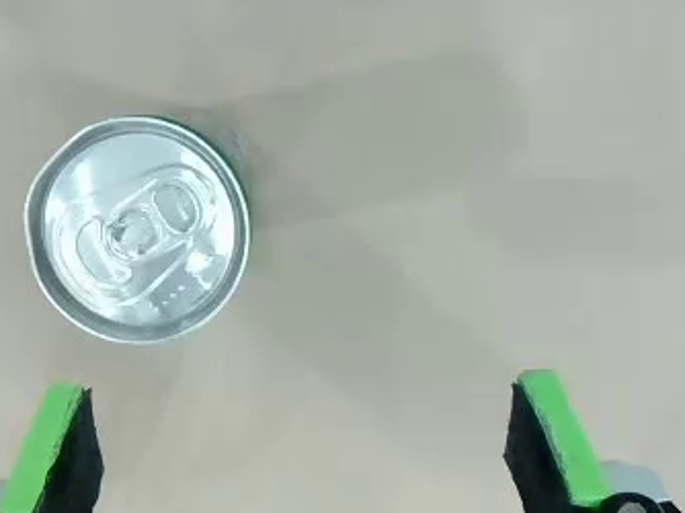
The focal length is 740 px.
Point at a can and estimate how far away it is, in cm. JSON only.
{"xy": [134, 214], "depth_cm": 16.5}
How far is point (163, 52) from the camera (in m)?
0.290
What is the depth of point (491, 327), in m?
0.300
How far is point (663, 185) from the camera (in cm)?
29.5
